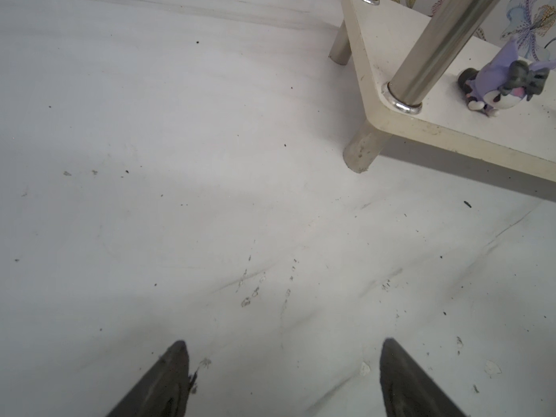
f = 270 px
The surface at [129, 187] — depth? 16.5 centimeters
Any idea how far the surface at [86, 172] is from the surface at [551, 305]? 35.5 centimeters
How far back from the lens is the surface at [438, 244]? 21.4 centimeters
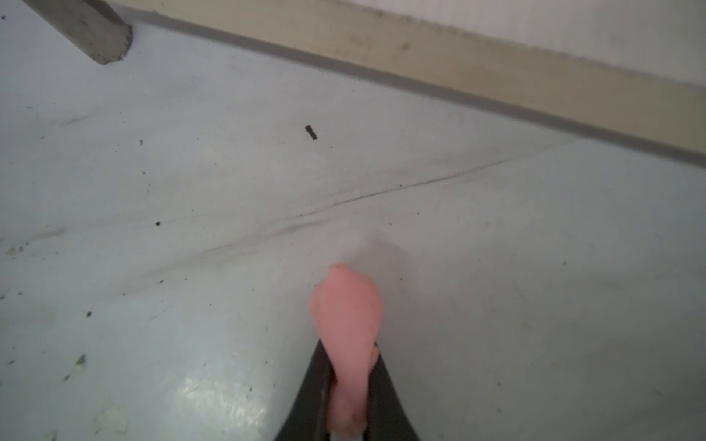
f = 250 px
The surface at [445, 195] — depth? 11.3 centimeters
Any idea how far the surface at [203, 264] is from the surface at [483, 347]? 12.1 centimeters
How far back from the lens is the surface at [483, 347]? 10.0 centimeters
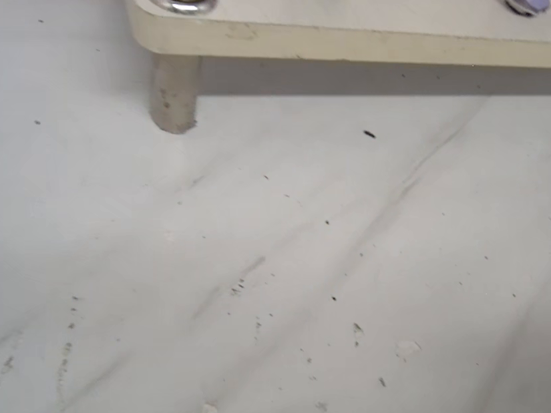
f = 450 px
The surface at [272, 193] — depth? 23.9 centimeters
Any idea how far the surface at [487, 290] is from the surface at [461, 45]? 12.5 centimeters
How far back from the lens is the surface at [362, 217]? 24.3 centimeters
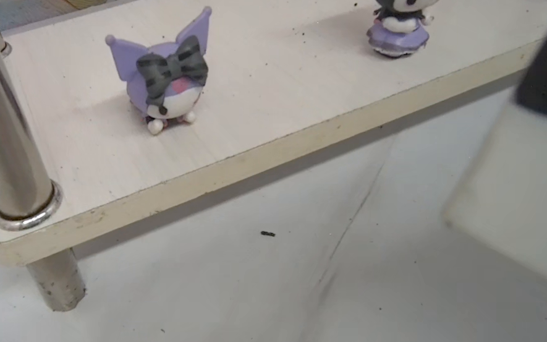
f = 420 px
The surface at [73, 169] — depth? 17.7 centimeters
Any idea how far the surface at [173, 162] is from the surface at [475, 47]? 18.5 centimeters
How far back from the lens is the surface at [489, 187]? 7.4 centimeters
